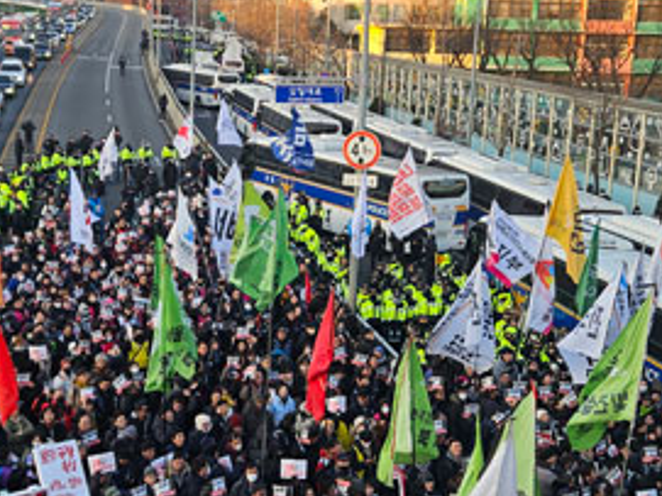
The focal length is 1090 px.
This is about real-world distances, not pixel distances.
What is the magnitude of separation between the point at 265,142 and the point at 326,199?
267 inches

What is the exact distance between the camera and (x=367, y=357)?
14228 millimetres

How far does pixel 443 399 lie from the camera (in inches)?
527

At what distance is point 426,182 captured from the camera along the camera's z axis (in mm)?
24940

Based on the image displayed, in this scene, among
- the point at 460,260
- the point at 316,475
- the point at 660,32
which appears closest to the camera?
the point at 316,475

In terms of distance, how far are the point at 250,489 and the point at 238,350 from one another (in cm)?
479

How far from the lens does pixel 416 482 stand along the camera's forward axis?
10880 millimetres

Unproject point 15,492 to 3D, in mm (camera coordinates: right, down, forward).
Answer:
(-2992, 2318, 10151)

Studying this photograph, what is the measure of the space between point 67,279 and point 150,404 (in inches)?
232

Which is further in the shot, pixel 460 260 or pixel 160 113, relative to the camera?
pixel 160 113

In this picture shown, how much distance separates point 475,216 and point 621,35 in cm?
4517

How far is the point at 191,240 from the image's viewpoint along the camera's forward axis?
55.0 ft

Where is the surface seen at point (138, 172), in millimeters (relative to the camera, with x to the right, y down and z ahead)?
(-5354, -2094, 29945)

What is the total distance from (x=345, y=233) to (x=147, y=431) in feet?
44.4

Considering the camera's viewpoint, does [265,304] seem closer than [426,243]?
Yes

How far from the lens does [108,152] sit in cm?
2593

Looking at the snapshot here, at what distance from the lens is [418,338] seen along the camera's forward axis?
1717 centimetres

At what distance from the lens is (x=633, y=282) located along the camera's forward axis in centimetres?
1439

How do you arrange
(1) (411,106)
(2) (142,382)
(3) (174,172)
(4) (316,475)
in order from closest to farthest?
(4) (316,475), (2) (142,382), (3) (174,172), (1) (411,106)

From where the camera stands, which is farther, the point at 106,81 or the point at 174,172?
the point at 106,81

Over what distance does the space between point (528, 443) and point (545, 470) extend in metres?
2.74

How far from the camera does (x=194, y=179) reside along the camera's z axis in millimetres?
31145

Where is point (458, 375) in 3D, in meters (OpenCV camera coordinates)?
(1.77, 1.78, 15.22)
